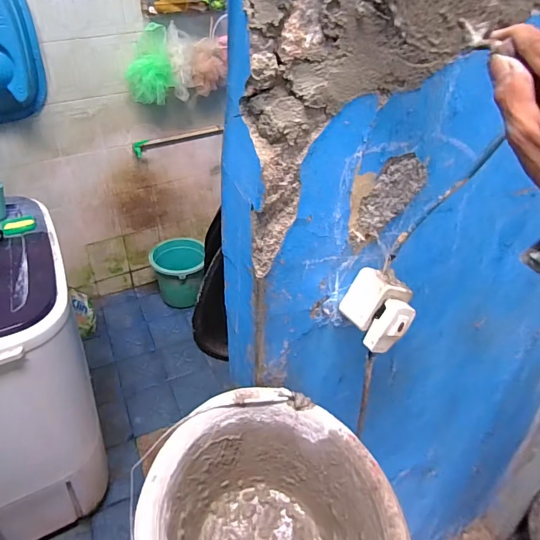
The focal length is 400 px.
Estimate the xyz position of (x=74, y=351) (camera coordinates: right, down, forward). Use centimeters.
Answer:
(-55.7, 22.8, 110.1)

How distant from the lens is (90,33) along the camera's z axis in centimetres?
151.8

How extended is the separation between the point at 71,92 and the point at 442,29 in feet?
5.691

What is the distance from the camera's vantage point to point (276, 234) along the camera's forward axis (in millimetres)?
410

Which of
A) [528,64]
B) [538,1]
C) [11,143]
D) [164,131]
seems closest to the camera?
[528,64]

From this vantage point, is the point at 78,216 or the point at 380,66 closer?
the point at 380,66

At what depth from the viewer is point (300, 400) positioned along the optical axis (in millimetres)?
516

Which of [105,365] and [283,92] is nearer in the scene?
[283,92]

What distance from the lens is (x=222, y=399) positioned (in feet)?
1.656

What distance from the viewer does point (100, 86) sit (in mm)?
1651

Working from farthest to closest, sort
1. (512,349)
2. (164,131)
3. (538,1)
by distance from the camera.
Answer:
(164,131)
(512,349)
(538,1)

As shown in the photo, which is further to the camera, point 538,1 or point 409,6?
point 538,1

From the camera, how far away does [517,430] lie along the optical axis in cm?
123.9

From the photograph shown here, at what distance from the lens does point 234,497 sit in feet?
1.888

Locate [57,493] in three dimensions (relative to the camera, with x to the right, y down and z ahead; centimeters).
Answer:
(-68.7, 70.4, 129.8)

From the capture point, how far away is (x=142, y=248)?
2.257 metres

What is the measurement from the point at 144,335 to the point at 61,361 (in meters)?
1.002

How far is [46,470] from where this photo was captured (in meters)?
1.196

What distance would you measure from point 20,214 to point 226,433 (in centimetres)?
115.5

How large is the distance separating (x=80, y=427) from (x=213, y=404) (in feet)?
3.048

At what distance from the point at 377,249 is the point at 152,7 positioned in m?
1.642

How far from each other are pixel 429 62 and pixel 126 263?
2120mm

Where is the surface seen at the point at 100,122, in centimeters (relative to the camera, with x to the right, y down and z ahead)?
(-81.3, -70.3, 173.8)
